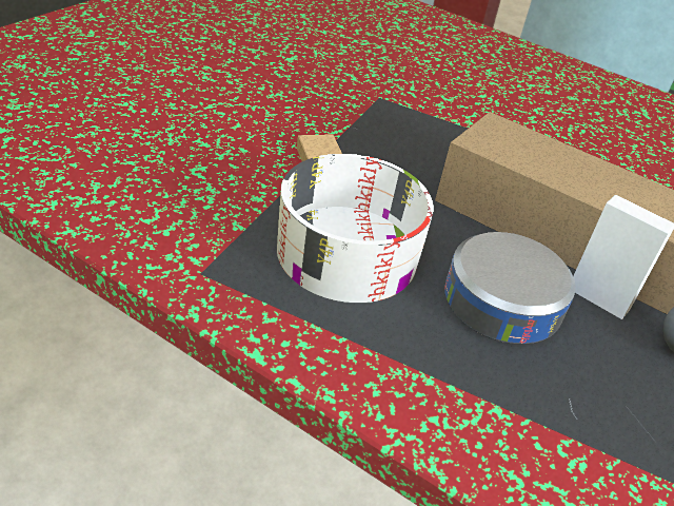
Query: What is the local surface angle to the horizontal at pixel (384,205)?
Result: approx. 88°
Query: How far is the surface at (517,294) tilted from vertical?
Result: approx. 90°
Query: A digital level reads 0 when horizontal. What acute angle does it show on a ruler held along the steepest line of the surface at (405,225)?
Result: approx. 88°
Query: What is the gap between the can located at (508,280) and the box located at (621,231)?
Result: approx. 17 millimeters
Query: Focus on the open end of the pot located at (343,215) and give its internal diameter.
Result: approx. 100 millimeters
